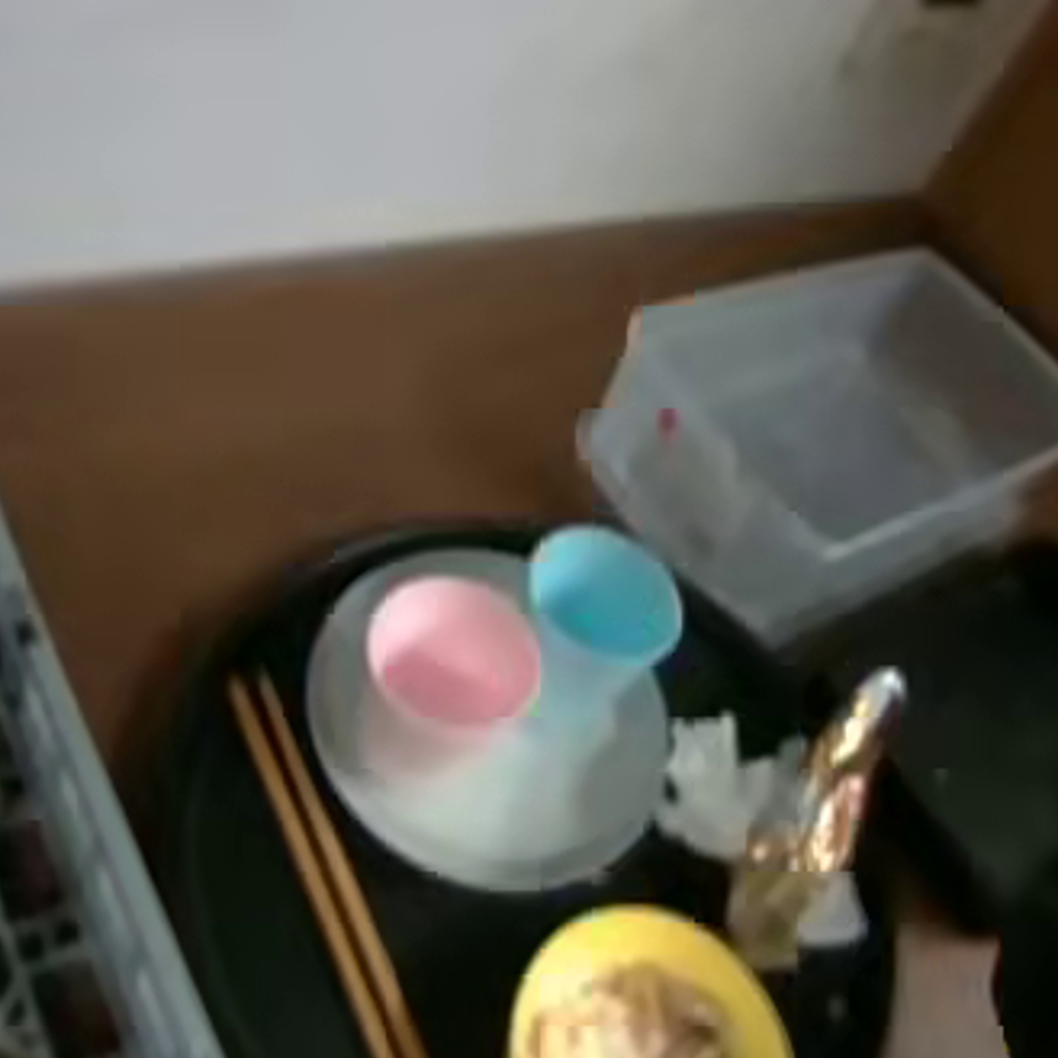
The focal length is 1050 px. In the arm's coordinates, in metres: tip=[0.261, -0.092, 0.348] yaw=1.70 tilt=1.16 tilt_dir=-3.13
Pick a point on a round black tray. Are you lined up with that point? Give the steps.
Round black tray: at (464, 934)
Where the gripper would land if lowered vertically: below the image
Offset right in the image ≈ 0.089 m
Offset up in the image ≈ 0.140 m
Image right, in the arm's axes = (cos(yaw), sin(yaw)) = (cos(1.70), sin(1.70)) = (-0.129, 0.992)
Image up, in the arm's axes = (-sin(yaw), cos(yaw)) = (-0.992, -0.129)
Move = offset right × image right + offset up × image up = 0.089 × (-0.129, 0.992) + 0.140 × (-0.992, -0.129) = (-0.150, 0.070) m
New position = tip + move = (0.261, -0.092) + (-0.150, 0.070) = (0.111, -0.022) m
Distance to move = √((-0.150)² + 0.070²) = 0.166 m
Lined up (within 0.02 m)? 0.166 ≥ 0.02, so no
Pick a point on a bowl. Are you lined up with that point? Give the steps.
Bowl: at (628, 934)
Where the gripper would land if lowered vertically: below the image
Offset right in the image ≈ 0.154 m
Offset up in the image ≈ 0.134 m
Image right, in the arm's axes = (cos(yaw), sin(yaw)) = (cos(1.70), sin(1.70)) = (-0.129, 0.992)
Image up, in the arm's axes = (-sin(yaw), cos(yaw)) = (-0.992, -0.129)
Move = offset right × image right + offset up × image up = 0.154 × (-0.129, 0.992) + 0.134 × (-0.992, -0.129) = (-0.153, 0.135) m
New position = tip + move = (0.261, -0.092) + (-0.153, 0.135) = (0.108, 0.043) m
Distance to move = √((-0.153)² + 0.135²) = 0.204 m
Lined up (within 0.02 m)? 0.204 ≥ 0.02, so no
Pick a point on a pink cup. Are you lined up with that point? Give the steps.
Pink cup: at (448, 628)
Where the gripper would land if lowered vertically: below the image
Offset right in the image ≈ 0.055 m
Offset up in the image ≈ 0.240 m
Image right, in the arm's axes = (cos(yaw), sin(yaw)) = (cos(1.70), sin(1.70)) = (-0.129, 0.992)
Image up, in the arm's axes = (-sin(yaw), cos(yaw)) = (-0.992, -0.129)
Move = offset right × image right + offset up × image up = 0.055 × (-0.129, 0.992) + 0.240 × (-0.992, -0.129) = (-0.245, 0.024) m
New position = tip + move = (0.261, -0.092) + (-0.245, 0.024) = (0.016, -0.068) m
Distance to move = √((-0.245)² + 0.024²) = 0.246 m
Lined up (within 0.02 m)? 0.246 ≥ 0.02, so no
